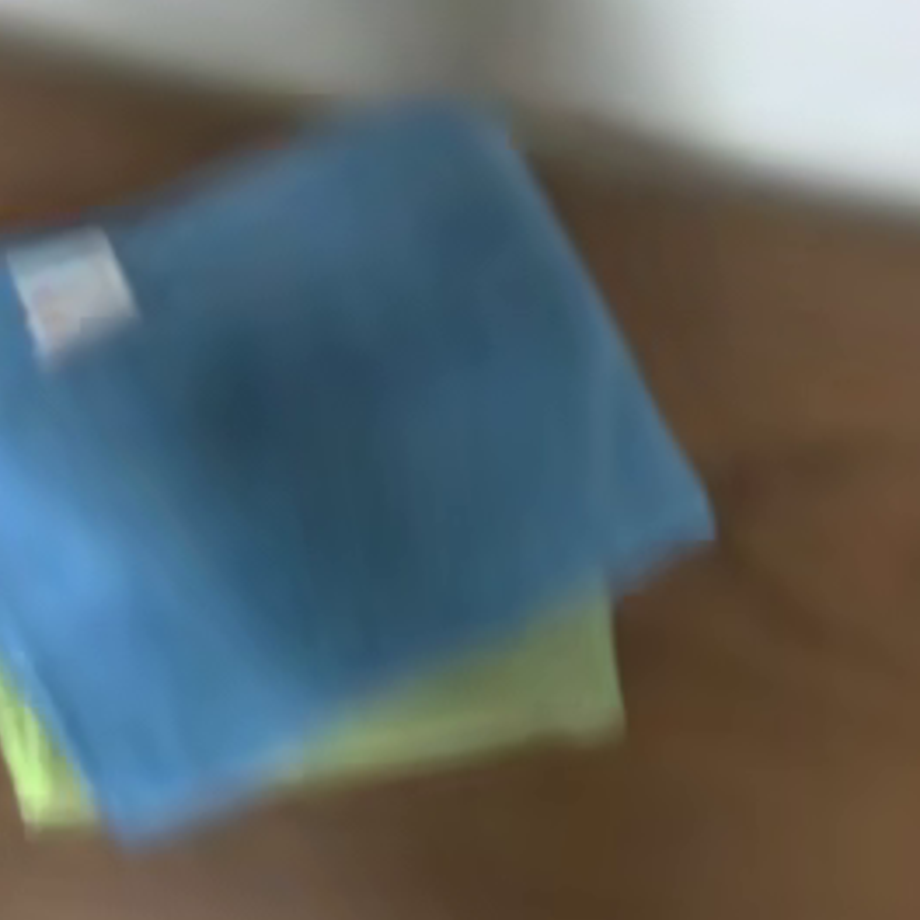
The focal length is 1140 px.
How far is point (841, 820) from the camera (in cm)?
31.5
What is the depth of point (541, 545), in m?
0.245
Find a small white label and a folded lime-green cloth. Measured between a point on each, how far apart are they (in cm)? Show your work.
Small white label: at (64, 304), depth ~ 22.4 cm
Folded lime-green cloth: at (458, 709), depth ~ 27.4 cm
Offset in the image plane ~ 11.3 cm
Depth offset = 27.4 - 22.4 = 5.0 cm
Distance = sqrt(offset in the image plane**2 + depth offset**2) = sqrt(11.3**2 + 5.0**2) = 12.4 cm
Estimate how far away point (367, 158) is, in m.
0.243
